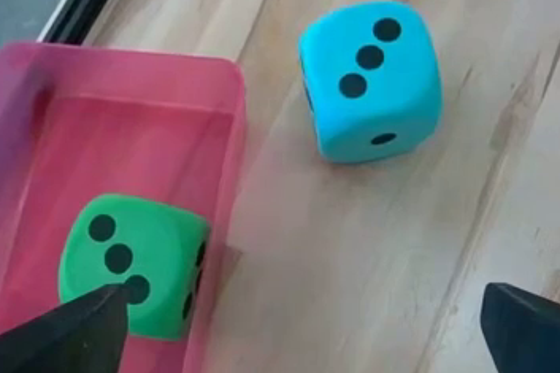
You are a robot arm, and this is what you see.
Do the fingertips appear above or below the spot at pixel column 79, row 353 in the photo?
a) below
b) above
b
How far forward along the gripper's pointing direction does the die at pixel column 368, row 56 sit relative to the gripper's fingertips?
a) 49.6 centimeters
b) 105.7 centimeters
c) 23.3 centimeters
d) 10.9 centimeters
c
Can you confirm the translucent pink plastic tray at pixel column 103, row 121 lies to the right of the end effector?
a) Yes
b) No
b
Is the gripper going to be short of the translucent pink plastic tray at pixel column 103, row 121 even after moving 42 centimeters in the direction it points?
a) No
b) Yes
a
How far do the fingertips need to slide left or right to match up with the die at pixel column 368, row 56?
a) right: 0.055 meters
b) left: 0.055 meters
a
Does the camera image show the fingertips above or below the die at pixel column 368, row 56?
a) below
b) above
a
